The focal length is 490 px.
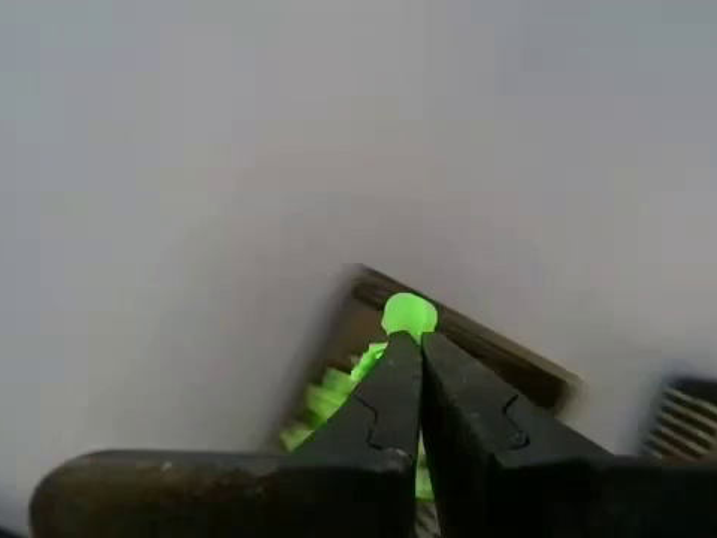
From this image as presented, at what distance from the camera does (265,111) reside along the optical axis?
22.5 centimetres

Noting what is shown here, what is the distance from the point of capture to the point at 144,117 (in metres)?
0.217

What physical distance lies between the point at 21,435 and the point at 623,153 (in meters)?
0.329

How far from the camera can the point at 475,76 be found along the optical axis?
24.1 cm

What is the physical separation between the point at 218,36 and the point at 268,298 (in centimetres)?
12.2

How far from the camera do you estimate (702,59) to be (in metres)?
0.261

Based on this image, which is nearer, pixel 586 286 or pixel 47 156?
pixel 47 156

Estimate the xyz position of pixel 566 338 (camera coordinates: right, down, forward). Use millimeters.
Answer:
(113, 38, 261)

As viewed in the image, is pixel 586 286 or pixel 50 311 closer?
pixel 50 311

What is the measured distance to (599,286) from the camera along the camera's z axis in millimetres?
262

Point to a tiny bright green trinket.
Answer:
[407, 316]

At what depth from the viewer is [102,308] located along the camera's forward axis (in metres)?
0.220

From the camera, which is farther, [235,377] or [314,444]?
[235,377]

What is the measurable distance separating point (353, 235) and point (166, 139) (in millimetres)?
96

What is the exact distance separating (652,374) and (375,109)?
0.212 meters

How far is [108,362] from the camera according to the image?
22.2cm

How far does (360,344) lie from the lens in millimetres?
242

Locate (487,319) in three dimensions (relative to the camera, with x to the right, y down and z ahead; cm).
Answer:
(6.7, 2.6, 25.3)
